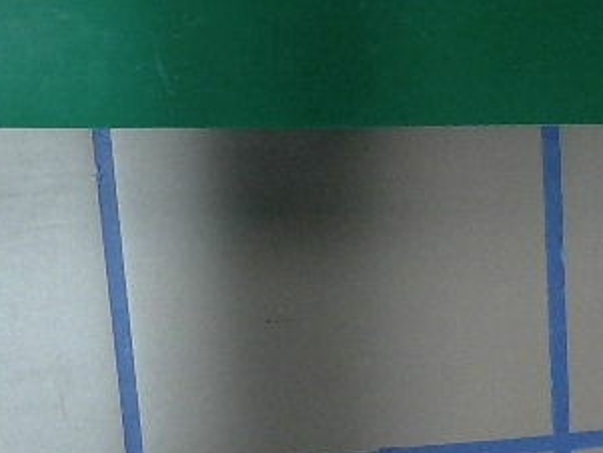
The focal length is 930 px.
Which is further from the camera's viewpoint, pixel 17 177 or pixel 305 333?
pixel 305 333

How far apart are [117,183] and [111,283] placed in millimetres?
56

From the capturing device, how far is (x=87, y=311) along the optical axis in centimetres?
50.7

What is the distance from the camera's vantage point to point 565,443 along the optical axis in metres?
0.559

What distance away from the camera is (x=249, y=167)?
504 millimetres

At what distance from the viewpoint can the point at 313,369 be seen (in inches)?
20.88

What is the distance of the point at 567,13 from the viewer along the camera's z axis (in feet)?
1.456

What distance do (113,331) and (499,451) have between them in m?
0.230

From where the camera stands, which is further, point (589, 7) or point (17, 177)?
point (17, 177)

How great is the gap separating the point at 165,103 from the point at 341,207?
5.14 inches

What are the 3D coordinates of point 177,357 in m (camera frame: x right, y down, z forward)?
(-0.069, 0.073, 0.518)

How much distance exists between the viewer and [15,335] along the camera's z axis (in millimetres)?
503

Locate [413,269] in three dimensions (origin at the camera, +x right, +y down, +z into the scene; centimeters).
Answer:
(6.1, 2.3, 52.8)

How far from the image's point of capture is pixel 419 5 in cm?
43.5

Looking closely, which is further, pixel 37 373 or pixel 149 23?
pixel 37 373

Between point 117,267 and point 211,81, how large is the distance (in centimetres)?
13.2

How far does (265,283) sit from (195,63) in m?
0.144

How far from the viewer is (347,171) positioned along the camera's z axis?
512 millimetres

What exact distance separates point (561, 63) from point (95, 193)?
0.243m

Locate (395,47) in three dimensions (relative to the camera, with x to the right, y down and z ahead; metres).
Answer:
(0.043, -0.083, 0.437)

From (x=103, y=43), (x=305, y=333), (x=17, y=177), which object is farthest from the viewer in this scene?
(x=305, y=333)

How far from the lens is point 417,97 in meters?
0.443

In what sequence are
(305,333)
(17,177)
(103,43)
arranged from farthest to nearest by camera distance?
(305,333) > (17,177) > (103,43)
